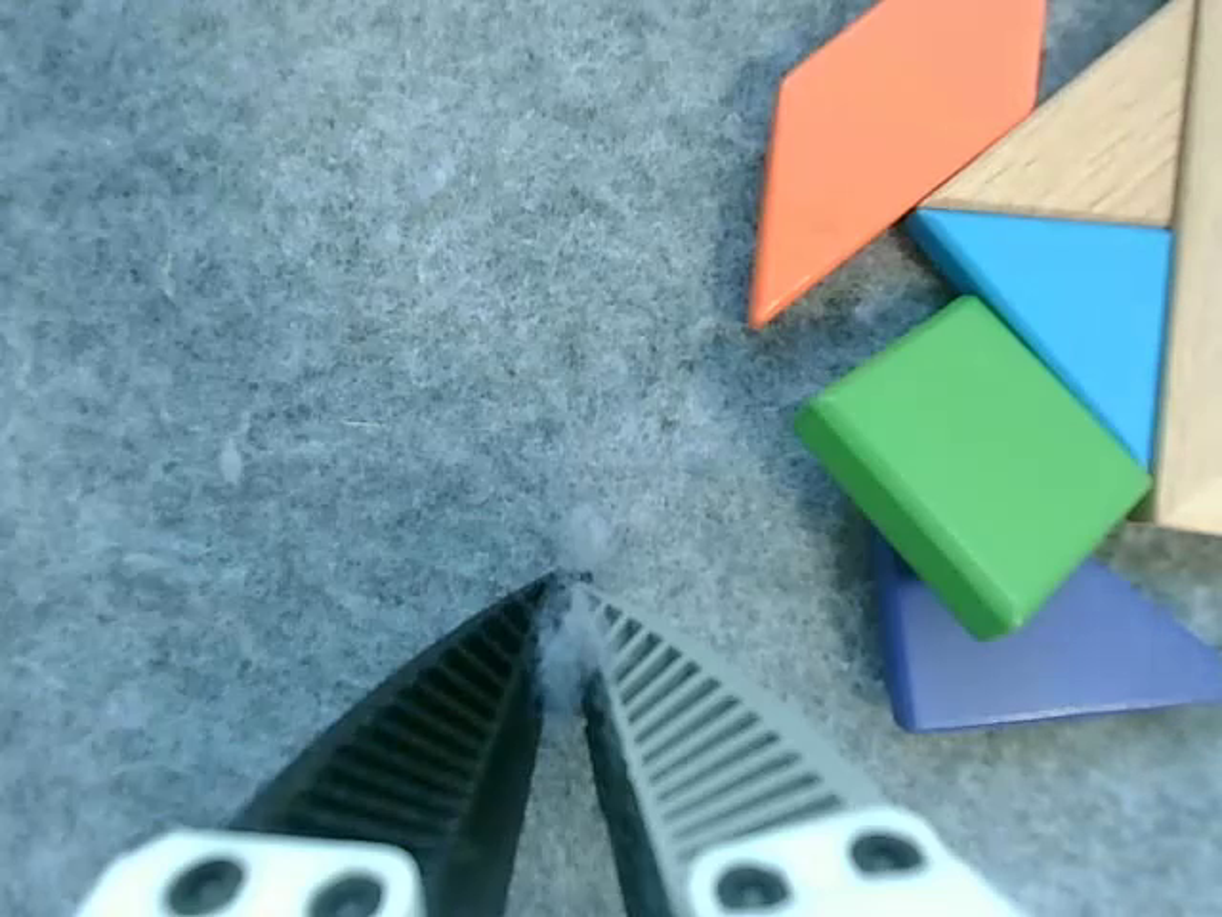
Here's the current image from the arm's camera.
Q1. Give me the width of the green square, please.
A1. 1.4 inches

Q2. For this image, determine the depth of the purple triangle seen at x=1100, y=650.
A2. 4.5 inches

Q3. what's the real distance the purple triangle seen at x=1100, y=650 to the blue triangle seen at x=1079, y=287
A3. 1.9 inches

